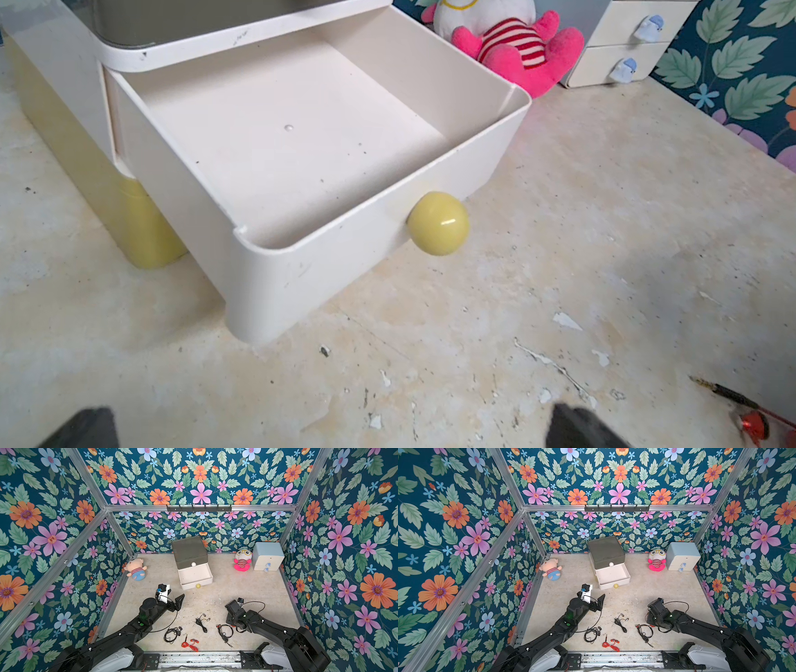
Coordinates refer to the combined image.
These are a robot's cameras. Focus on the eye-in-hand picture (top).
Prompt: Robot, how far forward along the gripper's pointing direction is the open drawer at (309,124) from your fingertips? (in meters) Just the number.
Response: 0.216

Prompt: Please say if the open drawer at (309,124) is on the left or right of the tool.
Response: left

